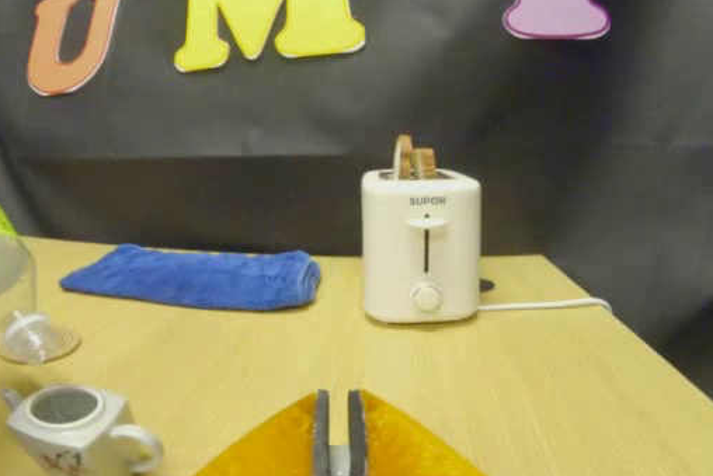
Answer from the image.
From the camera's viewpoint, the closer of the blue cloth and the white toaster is the white toaster.
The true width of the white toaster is 120 millimetres.
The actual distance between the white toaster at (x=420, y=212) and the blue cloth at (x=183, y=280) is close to 329 millimetres.
